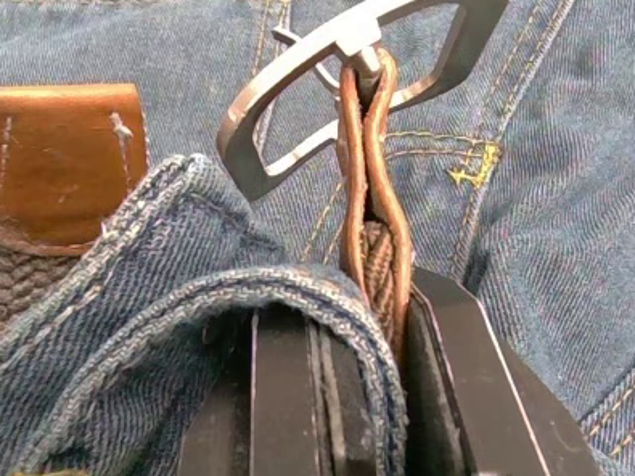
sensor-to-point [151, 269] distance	0.073 metres
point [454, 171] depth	0.195 metres
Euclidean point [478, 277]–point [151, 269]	0.123 metres
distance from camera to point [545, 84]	0.211 metres
